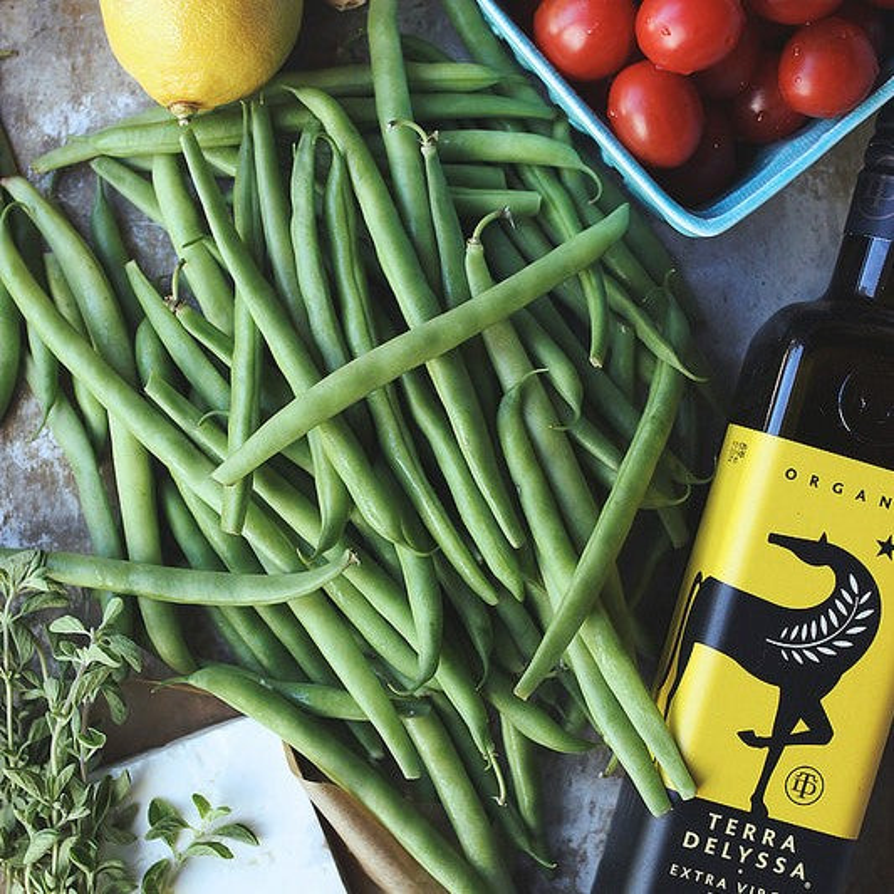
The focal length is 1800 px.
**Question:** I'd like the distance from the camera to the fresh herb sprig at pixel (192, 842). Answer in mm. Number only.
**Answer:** 538

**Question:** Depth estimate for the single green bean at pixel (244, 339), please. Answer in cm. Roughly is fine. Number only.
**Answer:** 52

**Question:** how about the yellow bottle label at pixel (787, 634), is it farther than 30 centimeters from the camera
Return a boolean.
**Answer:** true

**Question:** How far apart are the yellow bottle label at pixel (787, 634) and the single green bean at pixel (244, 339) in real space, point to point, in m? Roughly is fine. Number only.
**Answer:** 0.18

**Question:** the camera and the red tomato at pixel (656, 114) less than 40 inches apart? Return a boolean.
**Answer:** true

